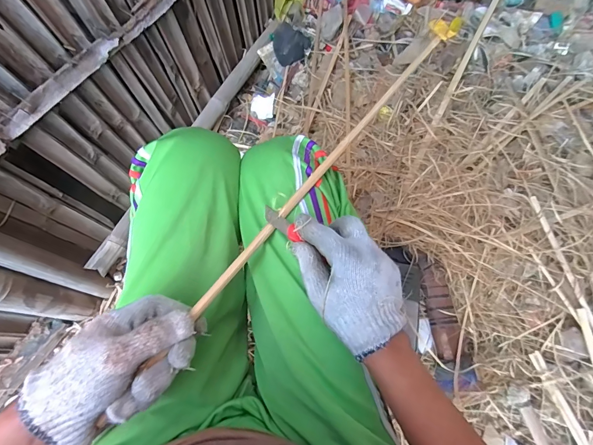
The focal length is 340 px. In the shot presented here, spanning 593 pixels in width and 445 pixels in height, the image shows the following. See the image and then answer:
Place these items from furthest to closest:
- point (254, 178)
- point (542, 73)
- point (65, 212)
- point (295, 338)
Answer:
point (542, 73), point (65, 212), point (254, 178), point (295, 338)

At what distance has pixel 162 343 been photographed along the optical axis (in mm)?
309

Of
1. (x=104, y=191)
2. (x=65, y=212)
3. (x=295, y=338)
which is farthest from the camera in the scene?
(x=104, y=191)

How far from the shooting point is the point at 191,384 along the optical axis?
0.392m

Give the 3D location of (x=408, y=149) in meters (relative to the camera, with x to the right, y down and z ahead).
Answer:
(0.271, -0.177, 0.825)

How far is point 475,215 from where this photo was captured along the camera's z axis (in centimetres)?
79.6

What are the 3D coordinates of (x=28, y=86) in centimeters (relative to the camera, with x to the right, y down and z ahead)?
(-41.0, -20.9, 51.3)

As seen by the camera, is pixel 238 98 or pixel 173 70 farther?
pixel 238 98

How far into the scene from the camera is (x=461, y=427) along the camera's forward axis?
0.305m

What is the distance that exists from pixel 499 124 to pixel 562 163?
183 millimetres

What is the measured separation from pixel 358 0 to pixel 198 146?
2.906ft

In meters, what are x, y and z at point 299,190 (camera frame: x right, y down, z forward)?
(0.003, -0.040, 0.428)

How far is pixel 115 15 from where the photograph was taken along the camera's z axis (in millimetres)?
578

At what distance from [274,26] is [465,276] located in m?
0.845

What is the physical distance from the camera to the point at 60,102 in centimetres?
54.8

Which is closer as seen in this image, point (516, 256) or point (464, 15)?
point (516, 256)

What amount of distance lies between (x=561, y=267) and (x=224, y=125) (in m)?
0.880

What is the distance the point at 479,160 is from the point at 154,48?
31.30 inches

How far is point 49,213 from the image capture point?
631 millimetres

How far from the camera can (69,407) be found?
0.860 ft

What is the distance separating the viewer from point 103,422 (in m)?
0.291

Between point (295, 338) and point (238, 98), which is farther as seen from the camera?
point (238, 98)

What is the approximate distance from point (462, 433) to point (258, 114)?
2.878 feet
